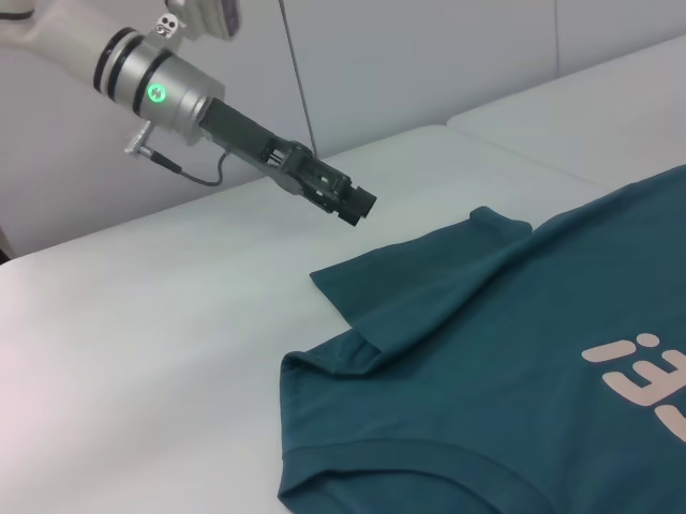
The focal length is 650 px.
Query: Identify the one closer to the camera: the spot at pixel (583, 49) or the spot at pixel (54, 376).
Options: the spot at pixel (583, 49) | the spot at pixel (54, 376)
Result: the spot at pixel (54, 376)
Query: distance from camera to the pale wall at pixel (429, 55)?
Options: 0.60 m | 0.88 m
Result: 0.88 m
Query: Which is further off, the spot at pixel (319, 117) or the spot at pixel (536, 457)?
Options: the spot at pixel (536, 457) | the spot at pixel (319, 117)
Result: the spot at pixel (319, 117)
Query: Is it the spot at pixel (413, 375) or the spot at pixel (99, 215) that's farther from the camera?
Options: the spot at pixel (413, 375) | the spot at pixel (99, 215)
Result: the spot at pixel (99, 215)
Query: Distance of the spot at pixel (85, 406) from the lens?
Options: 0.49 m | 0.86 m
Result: 0.49 m
